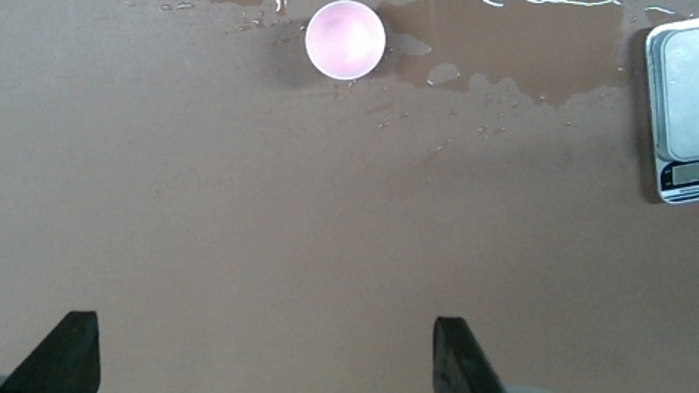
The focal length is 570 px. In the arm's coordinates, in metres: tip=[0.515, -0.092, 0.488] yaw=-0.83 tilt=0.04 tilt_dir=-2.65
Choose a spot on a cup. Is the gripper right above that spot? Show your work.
Cup: pixel (345, 40)
Spot straight below the gripper: (299, 132)
Gap right in the image ≈ 0.049 m
Gap up in the image ≈ 0.101 m
Image right, in the arm's axes = (cos(yaw), sin(yaw)) = (cos(-0.83), sin(-0.83)) = (0.675, -0.738)
Image up, in the arm's axes = (-sin(yaw), cos(yaw)) = (0.738, 0.675)
Move = gap right × image right + gap up × image up = 0.049 × (0.675, -0.738) + 0.101 × (0.738, 0.675) = (0.108, 0.032) m
New position = tip + move = (0.515, -0.092) + (0.108, 0.032) = (0.623, -0.060) m
Length of the move = √(0.108² + 0.032²) = 0.113 m
Lined up (within 0.02 m)? 0.113 ≥ 0.02, so no
